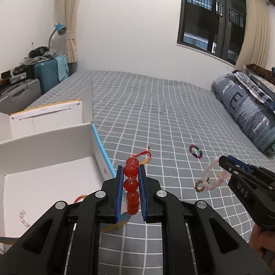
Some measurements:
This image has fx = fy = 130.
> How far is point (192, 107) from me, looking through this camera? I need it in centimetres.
86 centimetres.
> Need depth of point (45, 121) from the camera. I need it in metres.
0.43 metres.
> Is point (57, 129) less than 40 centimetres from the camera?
Yes.
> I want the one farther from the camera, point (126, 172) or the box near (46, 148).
The box near (46, 148).
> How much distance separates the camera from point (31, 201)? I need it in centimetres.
22 centimetres.
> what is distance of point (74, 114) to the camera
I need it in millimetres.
486 millimetres.
